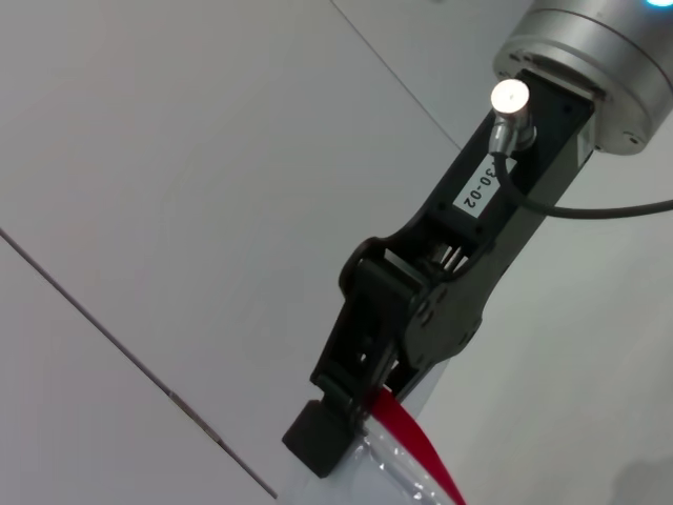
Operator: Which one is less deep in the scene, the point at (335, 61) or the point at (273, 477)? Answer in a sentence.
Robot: The point at (273, 477) is closest.
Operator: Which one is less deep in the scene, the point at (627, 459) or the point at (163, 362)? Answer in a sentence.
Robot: The point at (627, 459) is closest.
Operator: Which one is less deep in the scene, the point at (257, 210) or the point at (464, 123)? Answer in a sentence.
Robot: The point at (257, 210) is closest.
